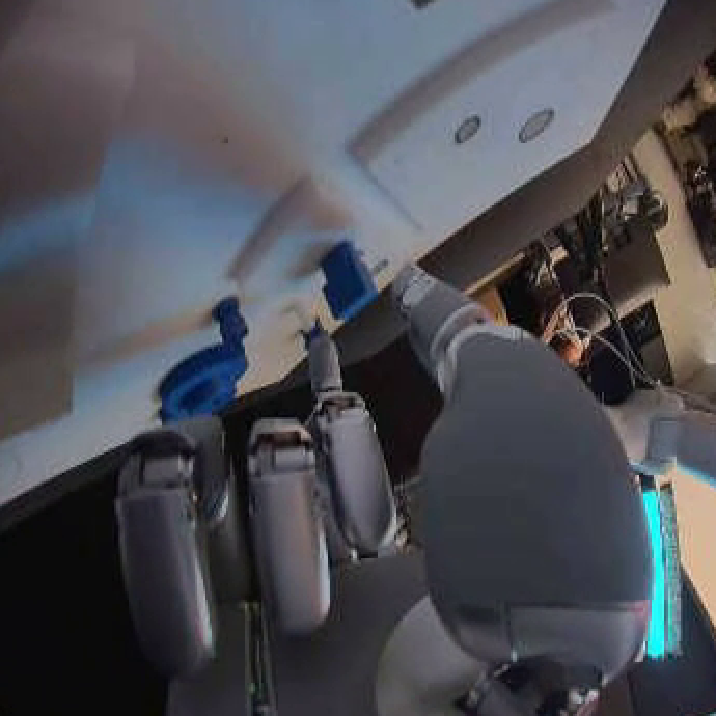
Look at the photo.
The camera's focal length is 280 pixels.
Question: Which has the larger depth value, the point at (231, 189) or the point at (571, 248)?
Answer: the point at (571, 248)

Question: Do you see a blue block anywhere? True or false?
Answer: true

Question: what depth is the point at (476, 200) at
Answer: 173 mm

